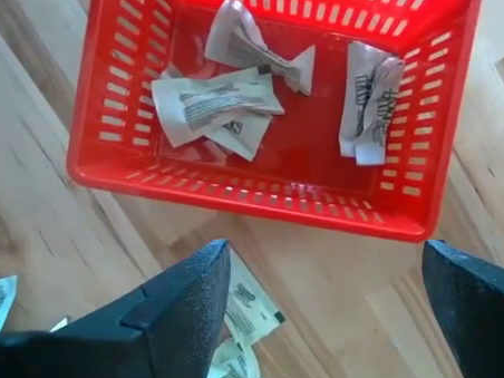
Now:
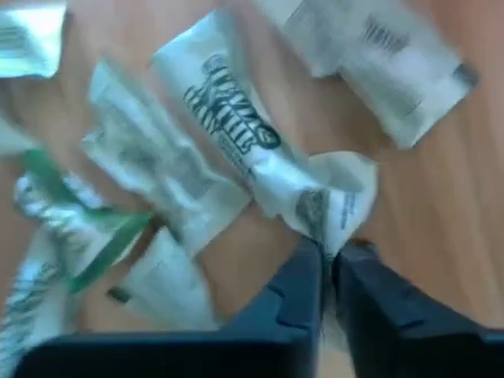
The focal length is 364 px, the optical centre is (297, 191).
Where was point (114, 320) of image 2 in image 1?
out of view
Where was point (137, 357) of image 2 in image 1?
on the gripper
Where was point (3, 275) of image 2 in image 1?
out of view
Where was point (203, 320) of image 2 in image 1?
out of view
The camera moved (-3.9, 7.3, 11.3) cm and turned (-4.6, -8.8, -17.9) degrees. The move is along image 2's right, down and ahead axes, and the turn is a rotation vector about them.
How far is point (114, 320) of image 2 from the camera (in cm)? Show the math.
Same point in image 1: out of view, so can't triangulate
Depth by eye ≈ 12.5 cm
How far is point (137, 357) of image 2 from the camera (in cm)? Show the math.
Same point in image 1: it moves with the camera, so can't triangulate
Depth by eye ≈ 3.5 cm
